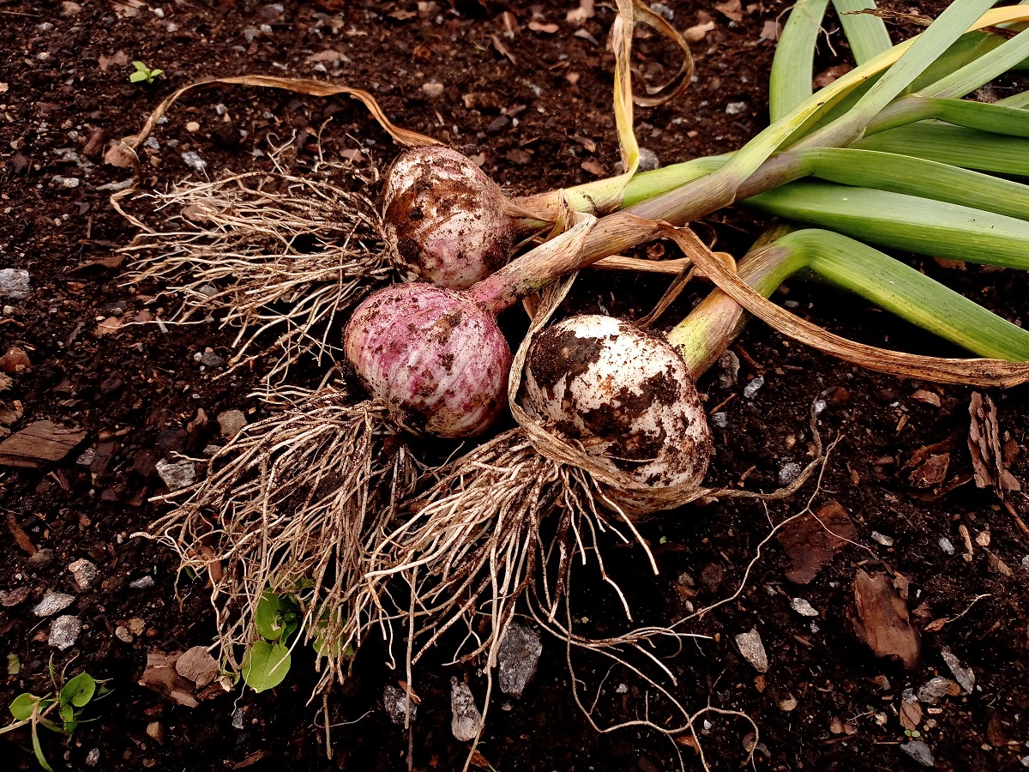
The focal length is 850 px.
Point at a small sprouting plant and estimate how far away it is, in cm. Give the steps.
Location: (279, 636)
Edge pixels: (245, 683), (309, 582)
Size in the image = sqrt((309 - 245)^2 + (683 - 582)^2) = 120 px
Actual size: about 3.2 cm
Distance from the camera = focal length * actual size / size in the image = 850 * 3.2 / 120 = 22.7 cm
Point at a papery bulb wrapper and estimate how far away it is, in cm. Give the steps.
Location: (619, 400)
Edge pixels: (537, 335), (706, 465)
Size in the image = sqrt((706 - 537)^2 + (465 - 335)^2) = 213 px
Actual size: about 5.5 cm
Distance from the camera = focal length * actual size / size in the image = 850 * 5.5 / 213 = 21.9 cm
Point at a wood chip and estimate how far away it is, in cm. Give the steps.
Location: (883, 618)
Edge pixels: (857, 572), (911, 667)
Size in the image = sqrt((911 - 857)^2 + (667 - 572)^2) = 109 px
Actual size: about 3.0 cm
Distance from the camera = focal length * actual size / size in the image = 850 * 3.0 / 109 = 23.4 cm
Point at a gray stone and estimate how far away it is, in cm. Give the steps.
Location: (518, 659)
Edge pixels: (511, 696), (525, 627)
Size in the image = sqrt((525 - 511)^2 + (696 - 627)^2) = 70 px
Actual size: about 1.9 cm
Distance from the camera = focal length * actual size / size in the image = 850 * 1.9 / 70 = 23.1 cm
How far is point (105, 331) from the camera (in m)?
0.270
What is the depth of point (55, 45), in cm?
31.9
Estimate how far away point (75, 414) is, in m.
0.258
